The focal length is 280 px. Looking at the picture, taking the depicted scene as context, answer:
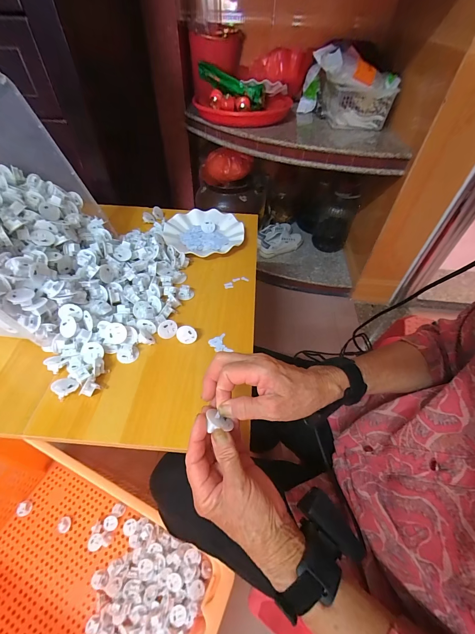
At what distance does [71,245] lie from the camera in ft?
1.574

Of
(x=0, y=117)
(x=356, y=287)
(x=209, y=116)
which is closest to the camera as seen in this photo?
(x=0, y=117)

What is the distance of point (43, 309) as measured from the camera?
16.30 inches

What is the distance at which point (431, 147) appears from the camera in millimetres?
763

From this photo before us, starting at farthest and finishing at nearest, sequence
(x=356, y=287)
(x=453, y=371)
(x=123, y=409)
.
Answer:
(x=356, y=287), (x=123, y=409), (x=453, y=371)

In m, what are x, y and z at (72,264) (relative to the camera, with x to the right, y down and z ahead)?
(-0.290, -0.093, 0.488)

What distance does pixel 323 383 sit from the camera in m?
0.299

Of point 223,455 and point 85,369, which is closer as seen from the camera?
point 223,455

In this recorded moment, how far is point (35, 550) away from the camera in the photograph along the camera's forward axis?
66.2cm

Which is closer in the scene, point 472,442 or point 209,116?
point 472,442

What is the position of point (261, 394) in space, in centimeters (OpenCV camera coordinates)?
(2.5, 8.2, 29.1)

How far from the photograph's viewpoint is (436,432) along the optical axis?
0.289 m

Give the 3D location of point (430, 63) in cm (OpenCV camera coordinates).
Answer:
(56.2, -73.9, 80.8)

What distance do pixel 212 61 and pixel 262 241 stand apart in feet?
2.275

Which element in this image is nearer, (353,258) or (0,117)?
(0,117)

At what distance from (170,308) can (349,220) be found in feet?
3.488

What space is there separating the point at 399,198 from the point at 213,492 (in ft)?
3.275

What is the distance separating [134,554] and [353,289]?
1149 millimetres

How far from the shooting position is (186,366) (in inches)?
17.40

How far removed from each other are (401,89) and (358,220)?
16.46 inches

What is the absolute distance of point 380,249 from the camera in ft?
3.428

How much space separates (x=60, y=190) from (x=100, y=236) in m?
0.100

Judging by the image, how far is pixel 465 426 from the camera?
0.900ft
